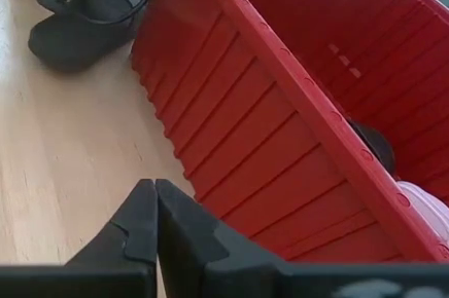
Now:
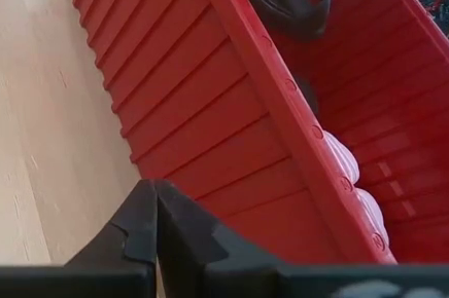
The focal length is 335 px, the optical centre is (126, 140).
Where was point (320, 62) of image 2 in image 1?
[388, 109]
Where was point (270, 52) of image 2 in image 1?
[339, 127]
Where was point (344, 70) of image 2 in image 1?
[417, 116]
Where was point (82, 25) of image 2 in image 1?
[150, 100]
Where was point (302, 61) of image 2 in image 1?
[367, 109]
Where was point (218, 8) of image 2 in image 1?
[283, 90]
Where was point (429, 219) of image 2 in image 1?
out of view
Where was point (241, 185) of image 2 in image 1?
[325, 250]
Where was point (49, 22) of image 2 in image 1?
[121, 101]
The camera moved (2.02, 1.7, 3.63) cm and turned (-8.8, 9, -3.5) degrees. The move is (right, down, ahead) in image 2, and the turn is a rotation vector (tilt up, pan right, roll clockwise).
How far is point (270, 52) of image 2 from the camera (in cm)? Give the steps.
Same point in image 1: (339, 127)
Lens distortion: small
With the camera's turn undone = (339, 127) rotated by (8.8, -9, 3.5) degrees = (276, 89)
Disparity in y = 89 - 52 = 37 px
Pixels from centre = 89 - 140 = -51 px
Depth = (focal length · move down - pixels from centre · move ahead) / disparity = (335 · 1.7 - (-51) · 3.63) / 37 = (569.5 - (-185.13)) / 37 = 754.63 / 37 = 20.4 cm
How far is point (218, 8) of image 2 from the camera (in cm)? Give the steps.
Same point in image 1: (283, 90)
Lens distortion: small
With the camera's turn undone = (283, 90) rotated by (8.8, -9, 3.5) degrees = (231, 48)
Disparity in y = 48 - 8 = 40 px
Pixels from centre = 48 - 140 = -92 px
Depth = (focal length · move down - pixels from centre · move ahead) / disparity = (335 · 1.7 - (-92) · 3.63) / 40 = (569.5 - (-333.96)) / 40 = 903.46 / 40 = 22.6 cm
